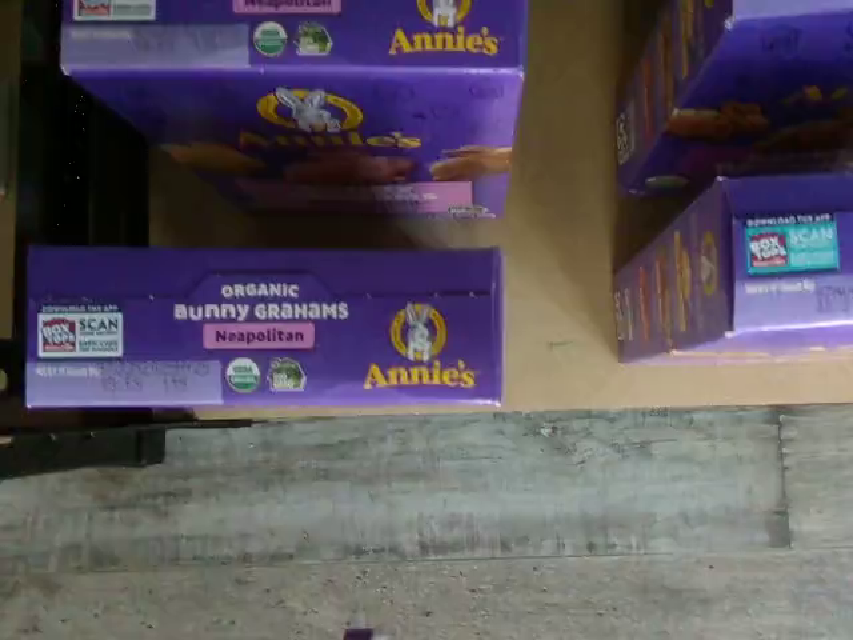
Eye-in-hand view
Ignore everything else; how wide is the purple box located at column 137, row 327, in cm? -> 4.4 centimeters
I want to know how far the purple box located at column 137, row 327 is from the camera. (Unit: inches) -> 9.0 inches
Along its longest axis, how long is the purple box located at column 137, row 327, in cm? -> 13.5 centimeters
